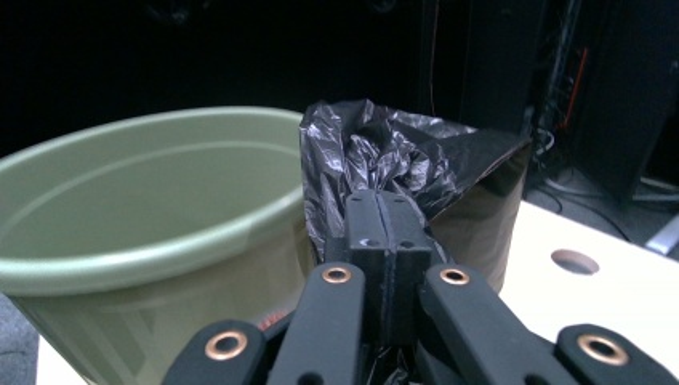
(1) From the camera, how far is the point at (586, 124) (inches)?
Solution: Approximately 71.0 inches.
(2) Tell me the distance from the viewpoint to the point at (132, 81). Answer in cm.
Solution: Approximately 106.3 centimeters.
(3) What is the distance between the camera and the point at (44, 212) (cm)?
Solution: Approximately 23.4 centimeters.
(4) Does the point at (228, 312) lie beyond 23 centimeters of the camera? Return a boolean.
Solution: False
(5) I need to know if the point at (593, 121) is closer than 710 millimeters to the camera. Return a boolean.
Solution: False
